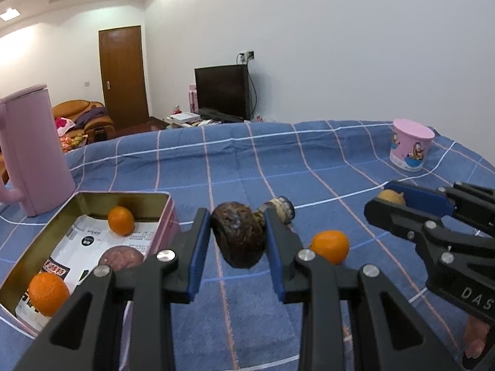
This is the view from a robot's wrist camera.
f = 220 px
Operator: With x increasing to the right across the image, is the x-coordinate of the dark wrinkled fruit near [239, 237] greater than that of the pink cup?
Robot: No
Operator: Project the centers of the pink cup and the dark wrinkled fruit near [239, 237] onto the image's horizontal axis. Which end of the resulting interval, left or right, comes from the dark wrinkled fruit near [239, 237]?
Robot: Left
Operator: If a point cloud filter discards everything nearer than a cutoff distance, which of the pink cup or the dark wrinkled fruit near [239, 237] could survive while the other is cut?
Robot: The pink cup
